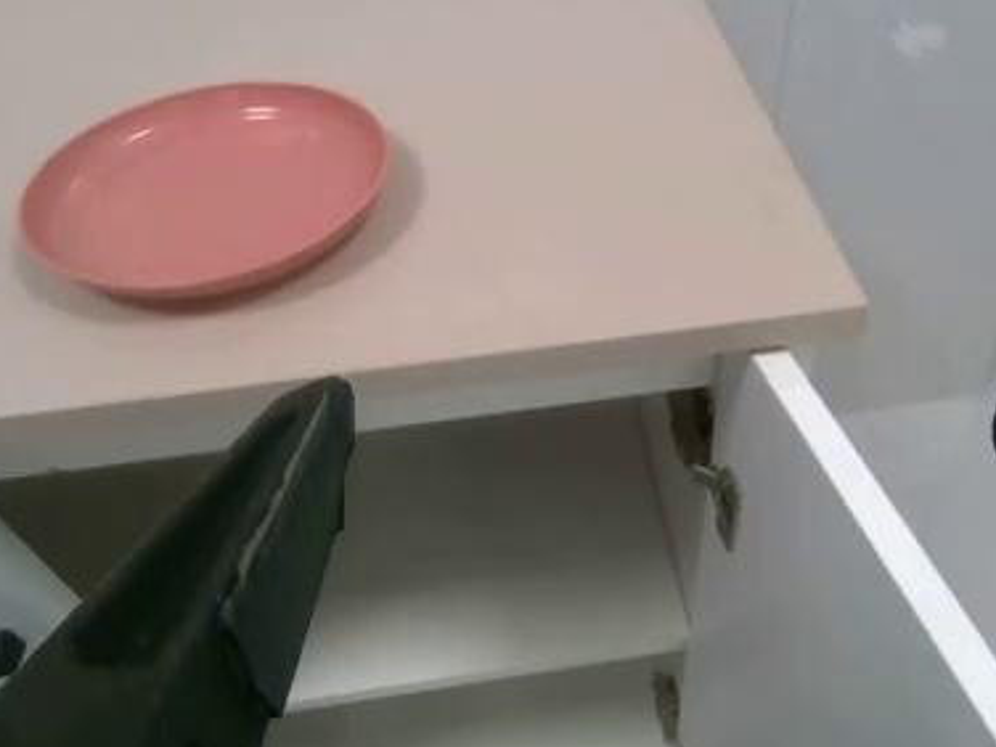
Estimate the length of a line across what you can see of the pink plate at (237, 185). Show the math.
Physical size ≈ 17.1 cm
Edge pixels: (22, 229), (388, 155)
Apparent size = sqrt((388 - 22)^2 + (229 - 155)^2) = 373 px
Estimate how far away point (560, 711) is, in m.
0.93
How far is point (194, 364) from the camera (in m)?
0.37
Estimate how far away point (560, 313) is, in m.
0.39
